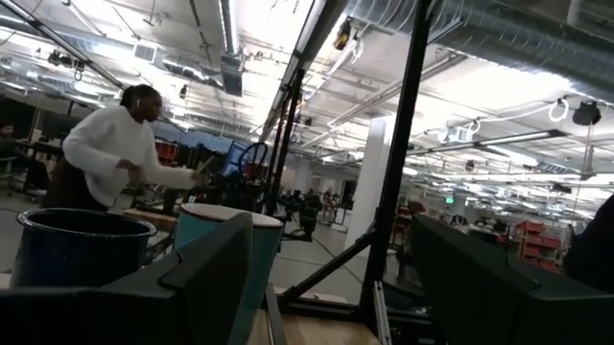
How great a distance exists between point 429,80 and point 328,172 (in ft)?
7.48

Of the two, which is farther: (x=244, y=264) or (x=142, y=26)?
(x=142, y=26)

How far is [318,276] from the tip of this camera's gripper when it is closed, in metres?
0.72

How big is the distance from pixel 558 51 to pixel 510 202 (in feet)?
10.20

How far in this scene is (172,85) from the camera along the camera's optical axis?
5323 millimetres

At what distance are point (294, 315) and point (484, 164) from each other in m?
5.38

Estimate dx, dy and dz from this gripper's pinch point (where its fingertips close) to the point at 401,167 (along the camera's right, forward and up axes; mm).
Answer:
(227, 687, 39)

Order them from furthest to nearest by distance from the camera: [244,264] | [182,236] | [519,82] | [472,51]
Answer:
[519,82], [472,51], [182,236], [244,264]

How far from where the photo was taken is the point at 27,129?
14.471 ft

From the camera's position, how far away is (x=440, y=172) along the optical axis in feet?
17.39

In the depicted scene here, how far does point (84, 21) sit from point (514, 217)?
7.12 m

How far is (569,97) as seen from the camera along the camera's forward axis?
3755 millimetres

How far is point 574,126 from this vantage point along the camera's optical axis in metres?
4.07

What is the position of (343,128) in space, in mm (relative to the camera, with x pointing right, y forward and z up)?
(628, 5616, 832)

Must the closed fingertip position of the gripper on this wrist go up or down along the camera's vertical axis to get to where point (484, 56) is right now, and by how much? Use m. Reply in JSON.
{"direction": "up", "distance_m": 1.094}

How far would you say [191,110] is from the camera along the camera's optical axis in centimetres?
533.6

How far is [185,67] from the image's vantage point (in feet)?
15.96

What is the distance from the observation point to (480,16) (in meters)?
2.46

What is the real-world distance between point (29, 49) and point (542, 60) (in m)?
6.80

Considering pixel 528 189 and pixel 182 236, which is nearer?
pixel 182 236

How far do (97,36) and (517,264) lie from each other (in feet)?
19.38

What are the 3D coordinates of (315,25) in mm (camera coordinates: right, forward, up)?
(46, 2357, 1140)

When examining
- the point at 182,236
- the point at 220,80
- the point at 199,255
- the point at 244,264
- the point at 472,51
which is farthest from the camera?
the point at 220,80

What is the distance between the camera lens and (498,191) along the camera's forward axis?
5.12 metres

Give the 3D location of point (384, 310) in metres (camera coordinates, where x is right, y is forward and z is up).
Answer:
(0.187, 0.770, -0.337)

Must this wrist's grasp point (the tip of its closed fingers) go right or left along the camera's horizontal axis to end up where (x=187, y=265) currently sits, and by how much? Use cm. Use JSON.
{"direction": "left", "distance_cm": 3.6}

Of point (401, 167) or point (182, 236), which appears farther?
point (401, 167)
